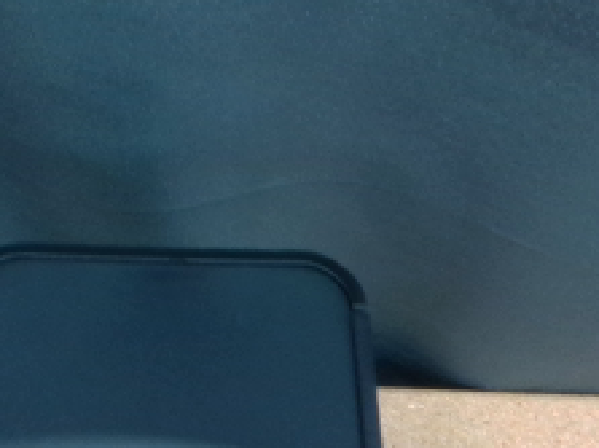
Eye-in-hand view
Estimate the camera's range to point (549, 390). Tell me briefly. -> From the viewpoint of this photo, point (549, 390) is 22 in away.
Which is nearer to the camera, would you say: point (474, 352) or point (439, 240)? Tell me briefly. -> For point (474, 352) versus point (439, 240), closer to the camera is point (439, 240).
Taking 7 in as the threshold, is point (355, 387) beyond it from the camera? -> yes
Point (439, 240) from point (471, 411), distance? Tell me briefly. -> The straight-line distance between point (439, 240) and point (471, 411) is 7 in.
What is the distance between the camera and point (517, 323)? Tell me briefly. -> From the lens, point (517, 323) is about 19 in away.
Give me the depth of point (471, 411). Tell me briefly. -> The camera is separated from point (471, 411) by 22 in.
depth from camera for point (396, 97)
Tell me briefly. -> Point (396, 97) appears at a camera distance of 14 in.
